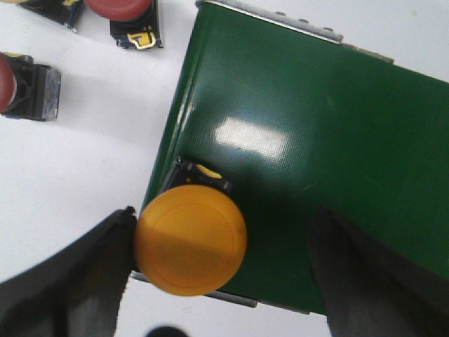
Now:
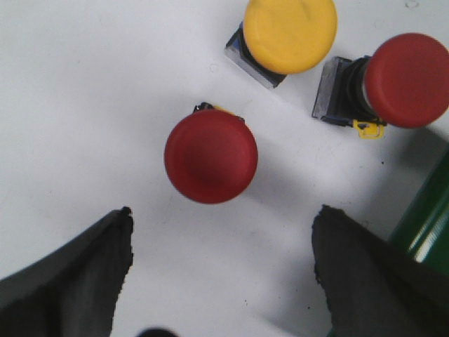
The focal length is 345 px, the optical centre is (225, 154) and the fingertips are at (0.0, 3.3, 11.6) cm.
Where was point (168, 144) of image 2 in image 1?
out of view
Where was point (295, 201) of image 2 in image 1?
[132, 125]
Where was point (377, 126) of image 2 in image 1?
[148, 34]
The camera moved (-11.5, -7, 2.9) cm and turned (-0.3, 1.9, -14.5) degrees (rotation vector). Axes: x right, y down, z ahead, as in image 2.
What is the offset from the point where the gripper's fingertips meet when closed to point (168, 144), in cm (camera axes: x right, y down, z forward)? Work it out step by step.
Match in image 1: out of view, so can't triangulate
Depth ≈ 13.9 cm
Right of the camera = (x - centre x) × depth / focal length = (168 - 225) × 13.9 / 345 = -2.3 cm
Down from the camera = (y - centre y) × depth / focal length = (144 - 154) × 13.9 / 345 = -0.4 cm
Offset = (right, down, depth) - fingertips = (-2.3, -0.4, 13.9) - (0.0, 3.3, 11.6) = (-2.3, -3.7, 2.3) cm
Would closing now pinch that exact spot? no
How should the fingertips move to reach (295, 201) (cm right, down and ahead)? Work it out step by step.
Match in image 1: (132, 125)
Lens distortion: small
Without the rotation = (132, 125) rotated by (0.3, -1.9, 14.5) degrees = (130, 99)
Disparity in x = 130 - 295 = -165 px
Pixels from centre = 130 - 225 = -95 px
Depth = (focal length × move right - pixels from centre × move ahead) / disparity = (345 × (-11.5) - (-95) × 2.9) / (-165) = (-3967.5 - (-275.5)) / (-165) = -3692 / (-165) = 22.4 cm
Right of the camera = (x - centre x) × depth / focal length = (295 - 225) × 22.4 / 345 = 4.5 cm
Down from the camera = (y - centre y) × depth / focal length = (201 - 154) × 22.4 / 345 = 3.1 cm
Offset = (right, down, depth) - fingertips = (4.5, 3.1, 22.4) - (0.0, 3.3, 11.6) = (4.5, -0.2, 10.8) cm
Would closing now pinch that exact spot? no
